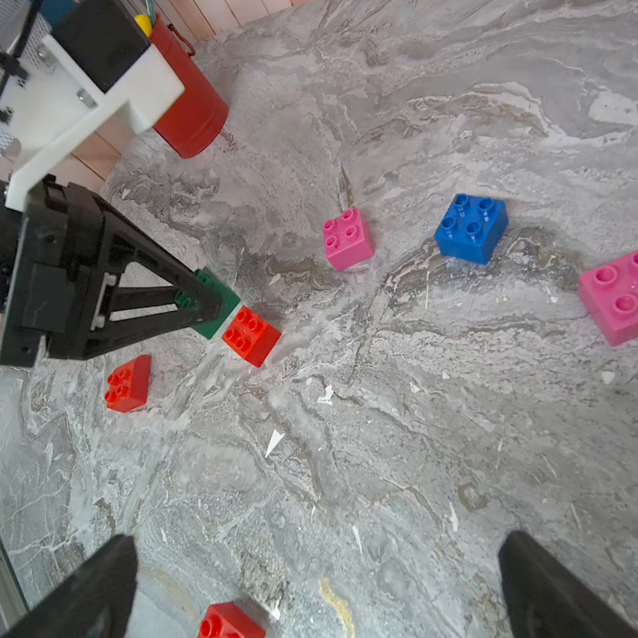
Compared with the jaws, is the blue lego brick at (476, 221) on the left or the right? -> right
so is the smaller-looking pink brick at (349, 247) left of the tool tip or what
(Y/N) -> N
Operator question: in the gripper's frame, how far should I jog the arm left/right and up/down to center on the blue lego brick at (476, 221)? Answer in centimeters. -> 9.2 centimeters right, 4.1 centimeters up
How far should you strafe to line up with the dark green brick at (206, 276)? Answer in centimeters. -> 7.5 centimeters left
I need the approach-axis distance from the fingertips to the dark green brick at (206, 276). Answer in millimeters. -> 174 millimeters
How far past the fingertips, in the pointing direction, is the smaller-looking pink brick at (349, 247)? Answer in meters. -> 0.222 meters
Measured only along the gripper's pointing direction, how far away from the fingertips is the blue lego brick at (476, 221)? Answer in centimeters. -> 17.8 centimeters
